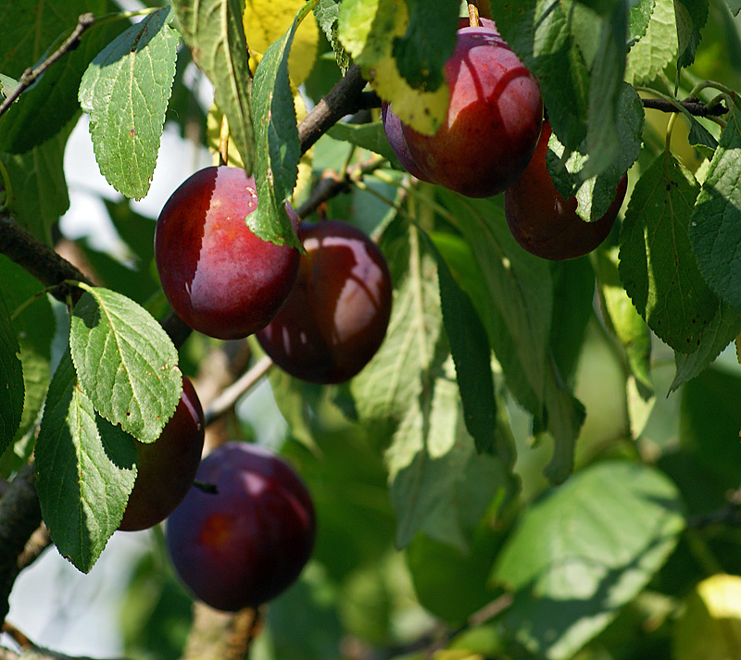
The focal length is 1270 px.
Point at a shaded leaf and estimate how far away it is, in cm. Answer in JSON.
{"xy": [81, 470], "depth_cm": 32.5}
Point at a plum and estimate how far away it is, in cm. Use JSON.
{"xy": [221, 256], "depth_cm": 32.9}
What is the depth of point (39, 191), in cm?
42.0
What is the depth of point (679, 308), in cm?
32.5
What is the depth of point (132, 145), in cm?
32.4
